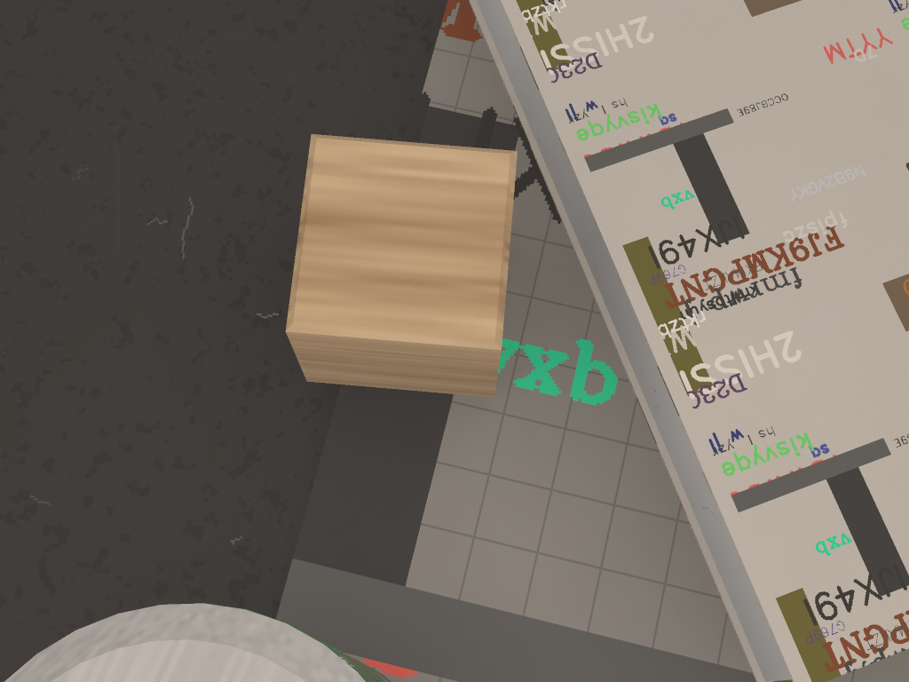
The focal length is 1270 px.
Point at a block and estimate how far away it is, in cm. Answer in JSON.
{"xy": [402, 265], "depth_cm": 24.1}
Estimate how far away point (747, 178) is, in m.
0.260
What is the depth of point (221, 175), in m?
0.292
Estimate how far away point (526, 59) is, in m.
0.267
